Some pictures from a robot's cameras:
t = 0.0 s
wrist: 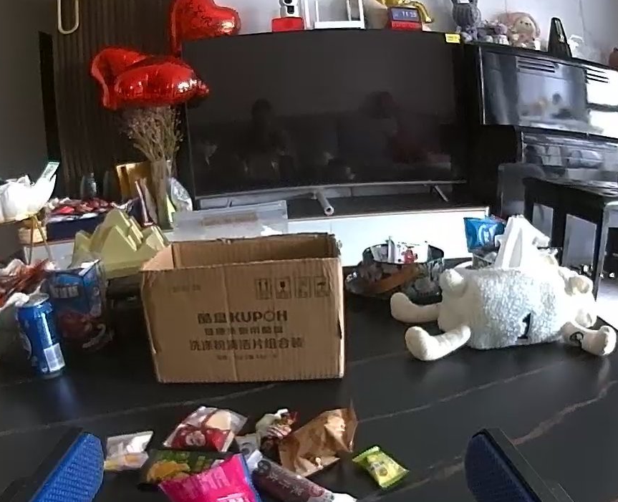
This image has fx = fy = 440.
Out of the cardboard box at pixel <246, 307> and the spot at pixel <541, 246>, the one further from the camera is the spot at pixel <541, 246>.
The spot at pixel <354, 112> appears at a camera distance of 1.9 m.
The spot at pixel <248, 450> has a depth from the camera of 0.4 m.
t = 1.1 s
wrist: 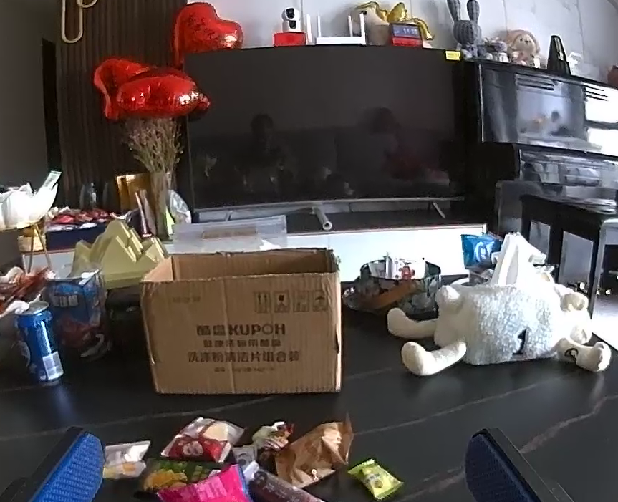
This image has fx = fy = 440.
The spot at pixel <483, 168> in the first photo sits 1.8 m from the camera.
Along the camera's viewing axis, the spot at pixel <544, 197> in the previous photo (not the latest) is 2.0 m out.
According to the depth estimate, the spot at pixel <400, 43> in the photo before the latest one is 1.8 m from the camera.
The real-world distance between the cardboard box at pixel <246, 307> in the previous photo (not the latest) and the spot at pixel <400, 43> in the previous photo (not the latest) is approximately 1.7 m.
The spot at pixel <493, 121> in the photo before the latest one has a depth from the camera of 1.8 m.
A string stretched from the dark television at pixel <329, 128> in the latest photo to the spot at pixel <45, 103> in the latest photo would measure 3.1 m.
